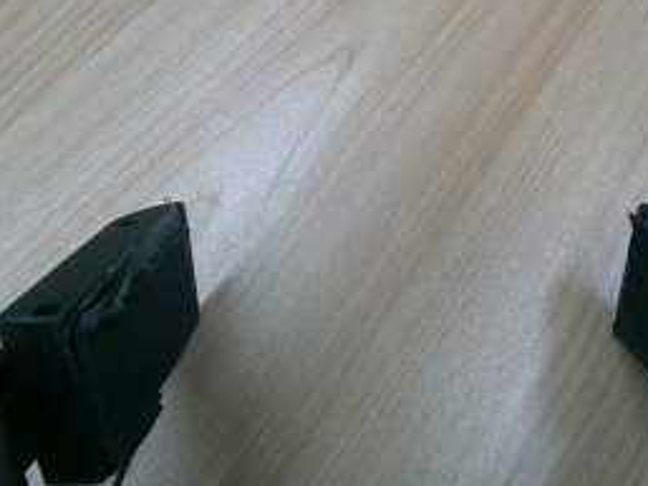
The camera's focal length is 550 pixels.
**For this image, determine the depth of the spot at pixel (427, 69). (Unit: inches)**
4.9

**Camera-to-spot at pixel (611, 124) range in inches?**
4.5

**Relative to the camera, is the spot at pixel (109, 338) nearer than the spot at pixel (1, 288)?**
yes

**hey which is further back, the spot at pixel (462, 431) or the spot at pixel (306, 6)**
spot at pixel (306, 6)

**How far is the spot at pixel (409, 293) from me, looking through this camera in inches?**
4.0

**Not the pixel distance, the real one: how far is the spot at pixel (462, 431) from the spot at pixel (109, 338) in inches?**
2.3

